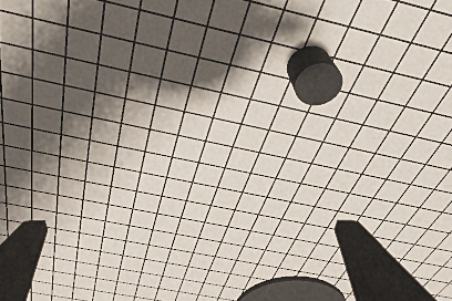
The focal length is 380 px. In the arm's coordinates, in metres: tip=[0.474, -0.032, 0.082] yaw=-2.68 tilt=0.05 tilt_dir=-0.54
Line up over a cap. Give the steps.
Cap: at (314, 75)
Going straight down, the gripper lands at: (197, 58)
Error right in the picture ≈ 0.051 m
Error up in the picture ≈ 0.001 m
Picture right, in the arm's axes = (cos(yaw), sin(yaw)) = (cos(-2.68), sin(-2.68)) = (-0.895, -0.445)
Picture up, in the arm's axes = (-sin(yaw), cos(yaw)) = (0.445, -0.895)
Move = error right × picture right + error up × picture up = 0.051 × (-0.895, -0.445) + 0.001 × (0.445, -0.895) = (-0.045, -0.024) m
Target = tip + move = (0.474, -0.032) + (-0.045, -0.024) = (0.429, -0.056) m
Distance to move = √((-0.045)² + (-0.024)²) = 0.051 m
Already lined up (within 0.02 m)? 0.051 ≥ 0.02, so no
